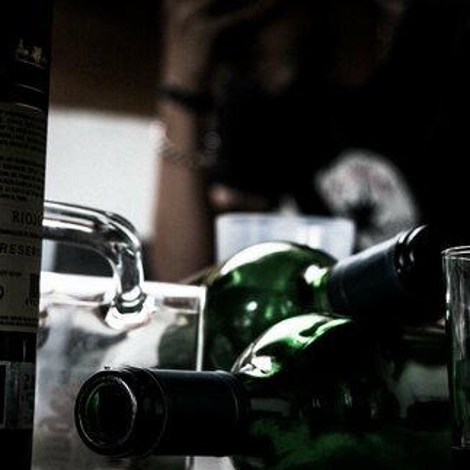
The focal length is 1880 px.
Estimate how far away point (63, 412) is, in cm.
79.9
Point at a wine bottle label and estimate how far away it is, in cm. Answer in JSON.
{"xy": [0, 216], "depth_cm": 70.1}
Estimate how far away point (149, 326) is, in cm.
80.5
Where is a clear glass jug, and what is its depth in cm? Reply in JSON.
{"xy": [98, 344], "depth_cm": 80.0}
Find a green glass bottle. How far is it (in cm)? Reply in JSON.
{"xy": [294, 416], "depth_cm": 72.9}
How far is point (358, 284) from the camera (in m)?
0.740
